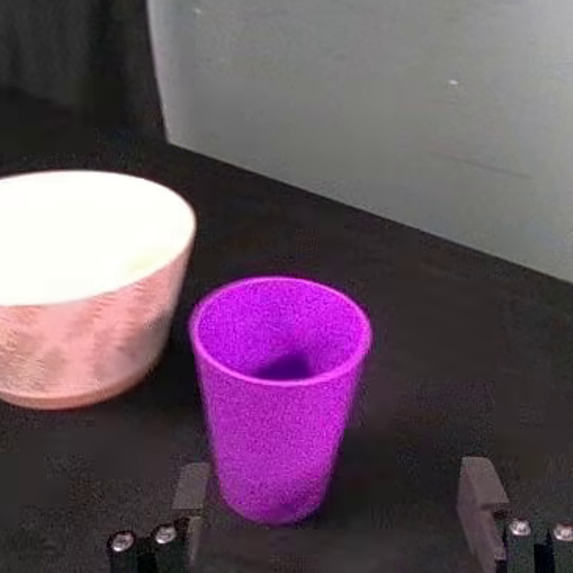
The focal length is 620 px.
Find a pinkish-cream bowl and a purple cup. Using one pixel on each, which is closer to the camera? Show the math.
Pinkish-cream bowl: at (46, 273), depth: about 35.3 cm
Purple cup: at (282, 343), depth: about 26.1 cm
Depths: 26.1 < 35.3
Answer: purple cup
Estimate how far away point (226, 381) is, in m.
0.20
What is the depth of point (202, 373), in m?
0.22
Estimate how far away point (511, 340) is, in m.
0.37
